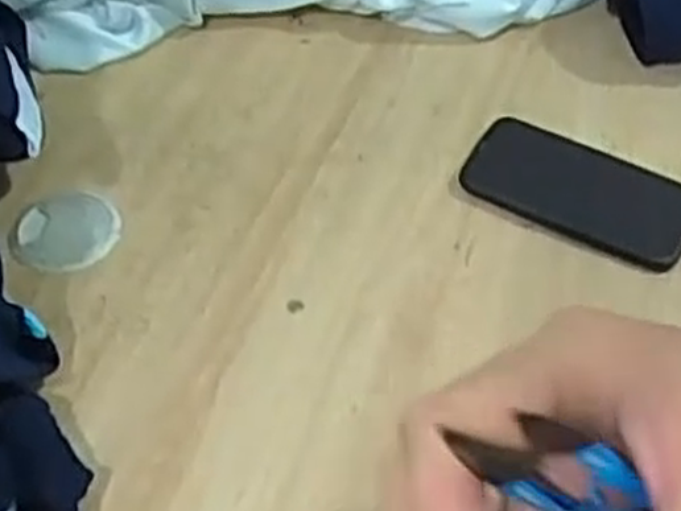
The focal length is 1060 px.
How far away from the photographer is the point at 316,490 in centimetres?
57.9

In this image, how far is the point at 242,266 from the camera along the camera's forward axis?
2.190ft

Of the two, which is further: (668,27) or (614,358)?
(668,27)

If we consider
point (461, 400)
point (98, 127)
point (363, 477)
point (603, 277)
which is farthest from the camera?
point (98, 127)

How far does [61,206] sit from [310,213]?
0.539ft

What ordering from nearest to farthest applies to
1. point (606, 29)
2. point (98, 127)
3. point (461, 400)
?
point (461, 400), point (98, 127), point (606, 29)

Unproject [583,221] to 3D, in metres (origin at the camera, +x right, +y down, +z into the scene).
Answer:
(0.159, -0.023, 0.685)

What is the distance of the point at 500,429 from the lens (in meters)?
0.254

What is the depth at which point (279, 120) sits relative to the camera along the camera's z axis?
0.761 meters

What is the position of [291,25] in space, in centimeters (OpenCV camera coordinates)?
(-3.9, -18.3, 83.6)

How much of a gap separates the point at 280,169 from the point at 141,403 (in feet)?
0.676

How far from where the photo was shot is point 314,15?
2.741 ft

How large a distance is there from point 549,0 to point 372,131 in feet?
0.645

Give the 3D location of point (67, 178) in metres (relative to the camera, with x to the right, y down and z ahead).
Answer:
(-0.183, -0.052, 0.723)

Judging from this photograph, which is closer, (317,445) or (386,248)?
(317,445)

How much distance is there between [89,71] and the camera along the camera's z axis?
802 mm

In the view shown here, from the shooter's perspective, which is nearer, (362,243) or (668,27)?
(362,243)

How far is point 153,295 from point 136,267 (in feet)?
0.081

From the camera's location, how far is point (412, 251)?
26.92 inches

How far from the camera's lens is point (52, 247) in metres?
0.685

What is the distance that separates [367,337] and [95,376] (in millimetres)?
158

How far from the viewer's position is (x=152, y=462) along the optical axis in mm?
592
